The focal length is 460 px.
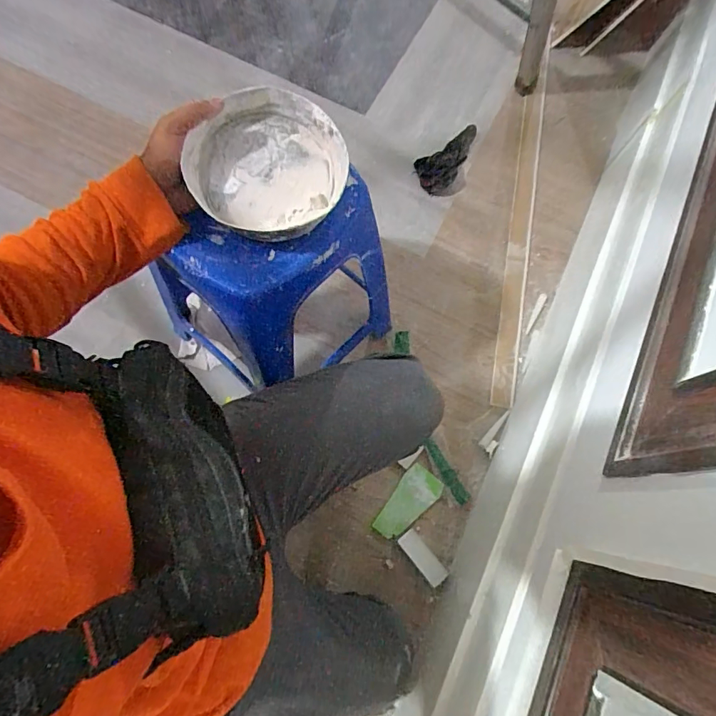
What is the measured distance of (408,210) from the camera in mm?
1089

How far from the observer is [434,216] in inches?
43.11

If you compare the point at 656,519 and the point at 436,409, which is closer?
the point at 656,519

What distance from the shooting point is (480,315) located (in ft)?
3.417

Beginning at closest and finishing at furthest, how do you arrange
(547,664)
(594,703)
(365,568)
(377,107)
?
(594,703)
(547,664)
(365,568)
(377,107)

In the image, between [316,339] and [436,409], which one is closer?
[436,409]

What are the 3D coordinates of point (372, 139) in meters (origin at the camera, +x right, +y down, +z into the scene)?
(0.037, -0.548, 1.142)

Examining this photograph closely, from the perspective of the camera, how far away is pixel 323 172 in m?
0.546

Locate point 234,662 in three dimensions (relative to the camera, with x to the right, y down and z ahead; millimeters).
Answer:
(-140, 343, 514)

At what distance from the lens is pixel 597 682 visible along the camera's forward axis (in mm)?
380

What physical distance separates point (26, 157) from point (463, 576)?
1314mm

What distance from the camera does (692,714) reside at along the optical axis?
0.307 meters

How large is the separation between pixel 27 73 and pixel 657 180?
1.469 m

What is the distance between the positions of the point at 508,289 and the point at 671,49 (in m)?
0.710

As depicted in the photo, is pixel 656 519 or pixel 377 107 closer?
pixel 656 519

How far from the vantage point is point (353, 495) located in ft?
2.931

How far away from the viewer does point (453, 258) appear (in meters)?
1.083

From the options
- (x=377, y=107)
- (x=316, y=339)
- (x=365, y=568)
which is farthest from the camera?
(x=377, y=107)

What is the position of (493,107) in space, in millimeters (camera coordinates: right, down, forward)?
(366, -679, 1234)

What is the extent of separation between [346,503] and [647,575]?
1.891ft

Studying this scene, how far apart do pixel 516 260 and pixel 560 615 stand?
0.798 meters

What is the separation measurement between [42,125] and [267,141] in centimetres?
91.3

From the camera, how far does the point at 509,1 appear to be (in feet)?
3.547
